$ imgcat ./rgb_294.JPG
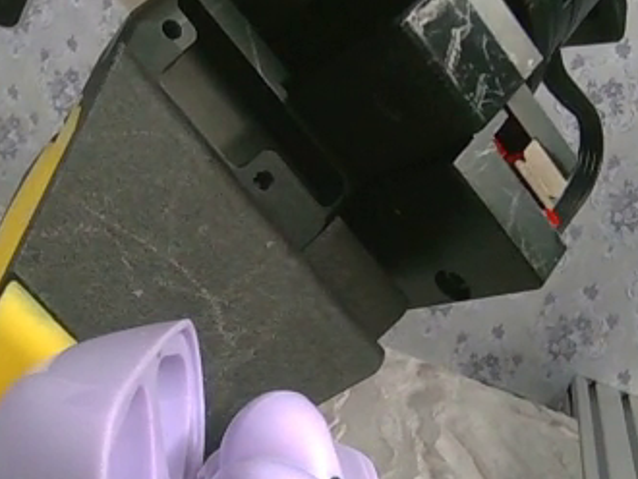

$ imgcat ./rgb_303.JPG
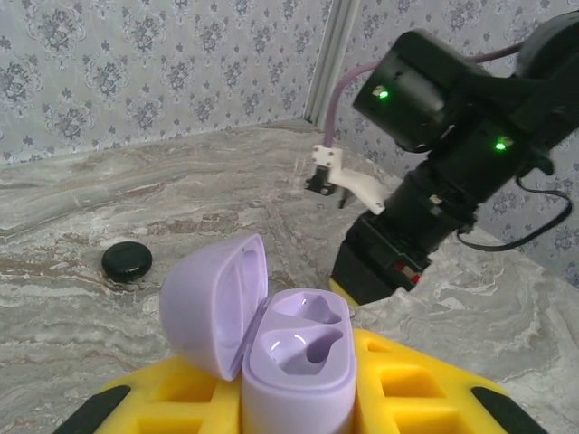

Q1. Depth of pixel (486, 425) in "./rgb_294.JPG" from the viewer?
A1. 581 millimeters

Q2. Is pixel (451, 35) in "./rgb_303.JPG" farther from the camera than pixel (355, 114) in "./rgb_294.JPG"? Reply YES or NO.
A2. YES

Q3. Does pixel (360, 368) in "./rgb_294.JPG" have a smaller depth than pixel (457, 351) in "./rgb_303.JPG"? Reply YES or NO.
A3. YES

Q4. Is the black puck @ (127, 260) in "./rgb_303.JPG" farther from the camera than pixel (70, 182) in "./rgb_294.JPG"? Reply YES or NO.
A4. YES

